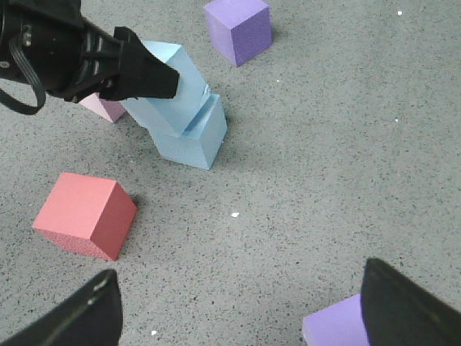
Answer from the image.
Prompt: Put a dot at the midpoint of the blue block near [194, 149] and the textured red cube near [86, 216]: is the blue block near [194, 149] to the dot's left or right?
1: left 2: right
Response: 2

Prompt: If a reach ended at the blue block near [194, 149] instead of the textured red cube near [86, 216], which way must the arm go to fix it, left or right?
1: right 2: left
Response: 2

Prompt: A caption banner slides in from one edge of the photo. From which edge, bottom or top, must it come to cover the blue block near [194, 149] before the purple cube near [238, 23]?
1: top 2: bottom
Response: 2

